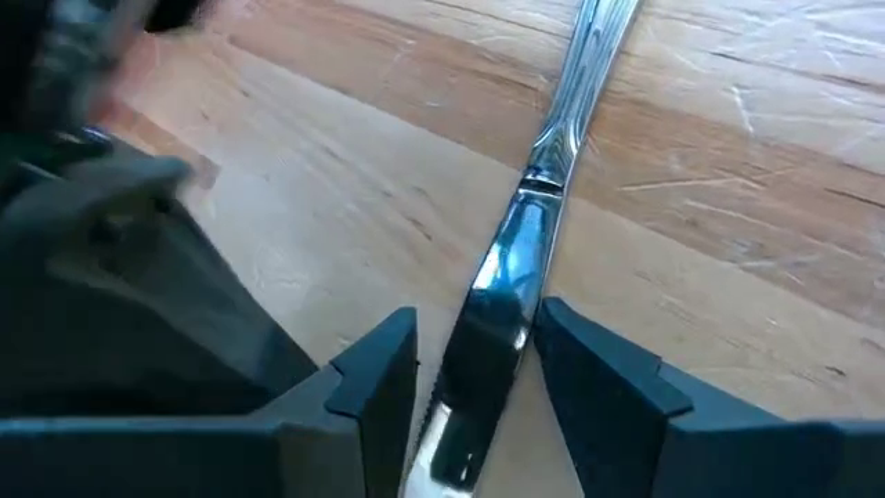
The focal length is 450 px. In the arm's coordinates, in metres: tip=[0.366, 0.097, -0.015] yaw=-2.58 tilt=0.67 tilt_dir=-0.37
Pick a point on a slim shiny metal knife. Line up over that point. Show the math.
Slim shiny metal knife: at (533, 230)
Where the gripper would land: (485, 327)
Gap right in the image ≈ 0.013 m
Gap up in the image ≈ 0.023 m
Image right, in the arm's axes = (cos(yaw), sin(yaw)) = (cos(-2.58), sin(-2.58)) = (-0.846, -0.533)
Image up, in the arm's axes = (-sin(yaw), cos(yaw)) = (0.533, -0.846)
Move = gap right × image right + gap up × image up = 0.013 × (-0.846, -0.533) + 0.023 × (0.533, -0.846) = (0.001, -0.026) m
New position = tip + move = (0.366, 0.097) + (0.001, -0.026) = (0.367, 0.071) m
Length of the move = √(0.001² + (-0.026)²) = 0.026 m
Lined up to begin with (within 0.02 m)? 0.026 ≥ 0.02, so no
